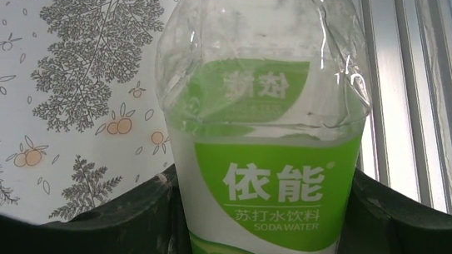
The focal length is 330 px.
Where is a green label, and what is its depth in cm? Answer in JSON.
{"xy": [285, 192], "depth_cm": 8.4}
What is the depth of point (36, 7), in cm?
24.2
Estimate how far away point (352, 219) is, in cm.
9.6
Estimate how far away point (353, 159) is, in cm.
8.7
